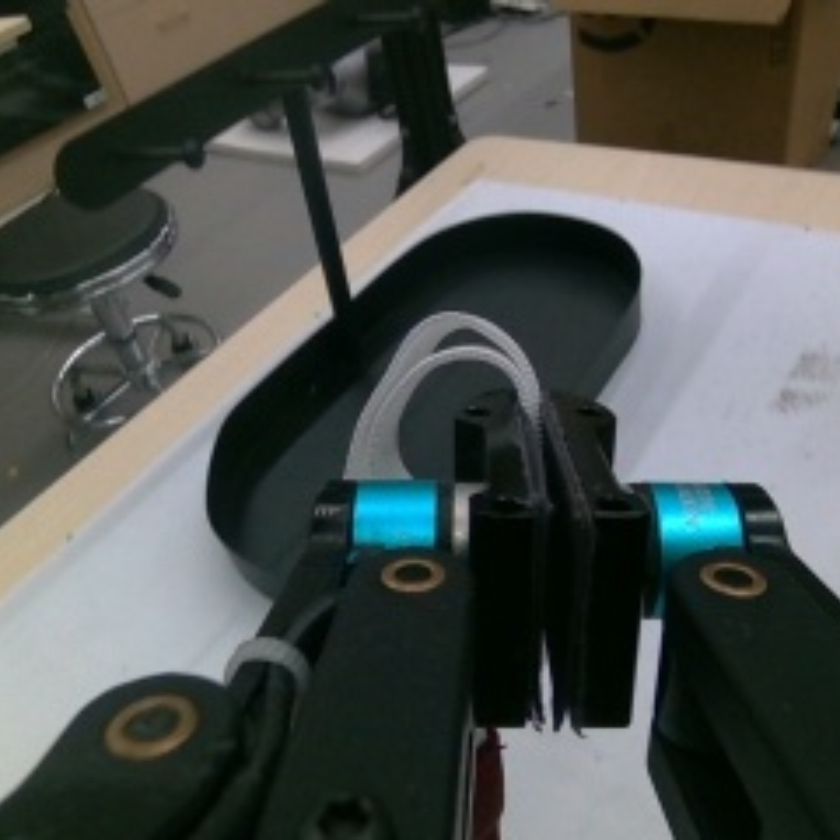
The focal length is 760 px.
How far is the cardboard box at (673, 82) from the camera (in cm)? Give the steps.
True span ≈ 56.0 cm
Opposite edges: (575, 82), (838, 82)
Apparent span = 838 - 575 = 263 px
Depth = focal length × true span / apparent span = 760 × 56.0 / 263 = 161.8 cm
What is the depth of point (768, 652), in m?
0.061
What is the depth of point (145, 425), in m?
0.476
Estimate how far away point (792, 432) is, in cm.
36.4
